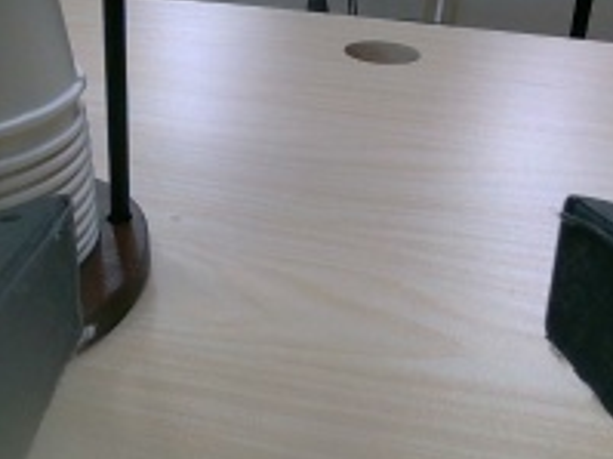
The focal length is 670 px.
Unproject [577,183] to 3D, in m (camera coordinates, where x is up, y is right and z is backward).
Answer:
(0.020, 0.115, -0.295)

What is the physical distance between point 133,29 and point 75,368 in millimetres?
330

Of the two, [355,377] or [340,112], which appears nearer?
[355,377]

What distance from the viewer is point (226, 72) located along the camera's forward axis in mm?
390

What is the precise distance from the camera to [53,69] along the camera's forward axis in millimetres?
176

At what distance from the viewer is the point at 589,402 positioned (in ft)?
0.611

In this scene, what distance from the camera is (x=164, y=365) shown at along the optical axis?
18.5cm

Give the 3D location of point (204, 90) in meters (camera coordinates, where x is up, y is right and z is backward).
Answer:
(0.076, -0.056, -0.362)

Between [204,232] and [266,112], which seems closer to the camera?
[204,232]

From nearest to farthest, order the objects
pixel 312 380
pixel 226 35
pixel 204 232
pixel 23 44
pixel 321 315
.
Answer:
pixel 23 44 < pixel 312 380 < pixel 321 315 < pixel 204 232 < pixel 226 35

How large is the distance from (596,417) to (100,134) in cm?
23.4

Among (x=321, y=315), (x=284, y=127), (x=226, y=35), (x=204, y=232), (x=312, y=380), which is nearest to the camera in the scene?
(x=312, y=380)

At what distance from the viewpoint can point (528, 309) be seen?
0.218 m

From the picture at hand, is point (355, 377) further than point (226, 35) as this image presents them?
No

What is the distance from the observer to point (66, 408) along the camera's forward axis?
0.169 meters

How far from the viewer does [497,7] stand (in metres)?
1.461

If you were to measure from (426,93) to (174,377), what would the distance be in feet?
0.815

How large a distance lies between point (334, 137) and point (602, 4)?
1294mm

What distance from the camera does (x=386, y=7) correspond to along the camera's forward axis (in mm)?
1512

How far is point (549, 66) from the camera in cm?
43.0

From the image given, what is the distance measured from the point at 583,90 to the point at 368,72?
0.123 m

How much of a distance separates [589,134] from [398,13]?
4.124 ft

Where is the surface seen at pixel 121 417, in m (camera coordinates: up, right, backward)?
(-0.048, -0.047, -0.169)
